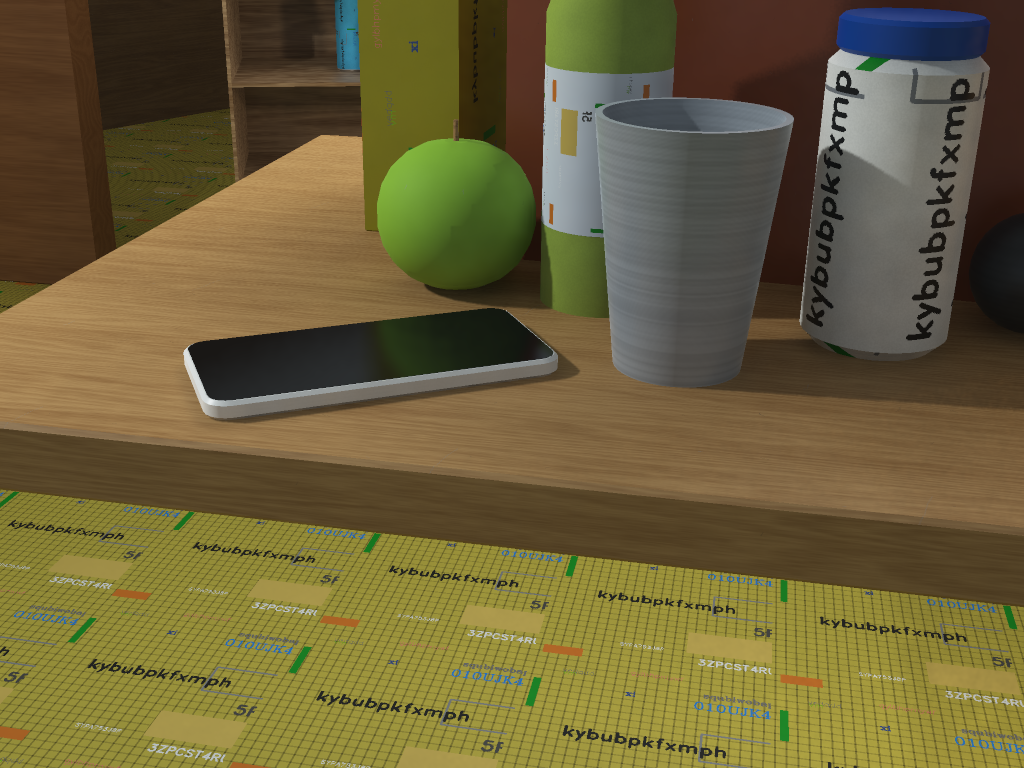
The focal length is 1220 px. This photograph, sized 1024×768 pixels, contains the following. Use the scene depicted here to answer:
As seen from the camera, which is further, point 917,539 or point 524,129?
point 524,129

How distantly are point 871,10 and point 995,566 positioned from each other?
0.816 feet

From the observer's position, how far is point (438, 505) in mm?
442

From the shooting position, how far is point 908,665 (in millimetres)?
1453

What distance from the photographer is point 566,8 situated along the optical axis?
0.544m

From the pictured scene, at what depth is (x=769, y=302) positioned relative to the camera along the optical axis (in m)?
0.613

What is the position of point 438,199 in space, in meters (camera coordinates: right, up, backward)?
(-0.035, 0.088, -0.580)

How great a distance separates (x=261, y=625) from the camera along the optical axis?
1.513m

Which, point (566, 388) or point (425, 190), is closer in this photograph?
point (566, 388)

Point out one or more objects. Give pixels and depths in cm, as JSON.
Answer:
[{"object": "cup", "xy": [686, 230], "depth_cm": 47.6}]

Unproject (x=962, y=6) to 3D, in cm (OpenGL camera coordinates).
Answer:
(21.0, 17.6, -57.0)

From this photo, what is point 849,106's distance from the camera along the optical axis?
506mm

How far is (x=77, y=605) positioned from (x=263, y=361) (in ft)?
3.836

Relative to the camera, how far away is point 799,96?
23.78 inches

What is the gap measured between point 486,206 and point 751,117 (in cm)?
13.4

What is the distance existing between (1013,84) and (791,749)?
35.81 inches

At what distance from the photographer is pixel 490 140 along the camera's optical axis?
0.760 metres

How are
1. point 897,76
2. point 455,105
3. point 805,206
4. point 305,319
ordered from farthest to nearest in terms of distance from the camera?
point 455,105 → point 805,206 → point 305,319 → point 897,76
